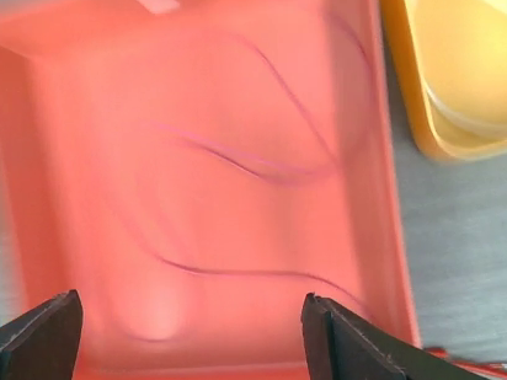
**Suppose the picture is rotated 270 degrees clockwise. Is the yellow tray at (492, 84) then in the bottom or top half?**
top

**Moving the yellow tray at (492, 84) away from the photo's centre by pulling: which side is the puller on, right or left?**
right

